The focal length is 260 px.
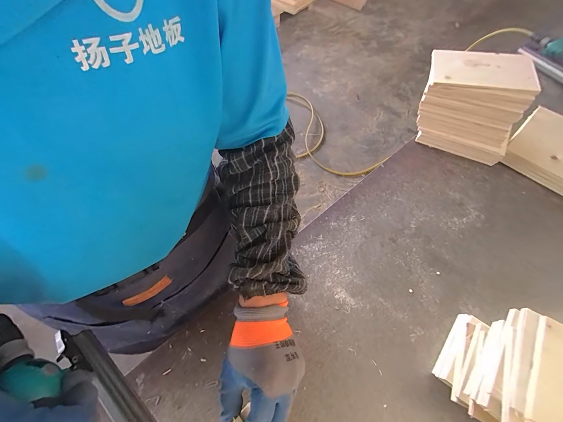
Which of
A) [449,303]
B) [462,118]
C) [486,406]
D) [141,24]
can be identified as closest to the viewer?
[141,24]

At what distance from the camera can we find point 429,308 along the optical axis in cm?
47.4

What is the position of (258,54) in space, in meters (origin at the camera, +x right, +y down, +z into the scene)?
(-0.022, -0.154, 0.255)

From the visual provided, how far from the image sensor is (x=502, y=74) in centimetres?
51.3

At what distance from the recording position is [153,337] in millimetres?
501

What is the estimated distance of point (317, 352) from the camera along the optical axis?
445mm

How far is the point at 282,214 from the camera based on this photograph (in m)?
0.354

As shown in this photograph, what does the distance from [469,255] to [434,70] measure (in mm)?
383

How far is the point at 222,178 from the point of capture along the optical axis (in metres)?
0.379

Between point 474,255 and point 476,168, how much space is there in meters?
0.234

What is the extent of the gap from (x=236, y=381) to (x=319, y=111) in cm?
184.8

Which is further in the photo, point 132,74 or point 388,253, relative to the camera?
point 388,253

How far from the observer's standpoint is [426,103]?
0.573 m

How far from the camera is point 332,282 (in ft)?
1.651

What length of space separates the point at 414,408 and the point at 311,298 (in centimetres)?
22.6

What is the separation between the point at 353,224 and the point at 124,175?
45.1 cm

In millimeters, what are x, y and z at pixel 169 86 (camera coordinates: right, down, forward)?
(-91, -101, 210)

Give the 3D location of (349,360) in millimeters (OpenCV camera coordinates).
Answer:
(116, 254, 438)

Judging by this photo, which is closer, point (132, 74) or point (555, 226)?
point (132, 74)

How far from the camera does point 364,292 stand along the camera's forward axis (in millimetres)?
490

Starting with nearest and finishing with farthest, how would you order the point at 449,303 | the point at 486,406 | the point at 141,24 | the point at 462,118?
the point at 141,24 → the point at 486,406 → the point at 449,303 → the point at 462,118

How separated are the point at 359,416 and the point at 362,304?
16.8 centimetres

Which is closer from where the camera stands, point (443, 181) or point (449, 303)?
point (449, 303)
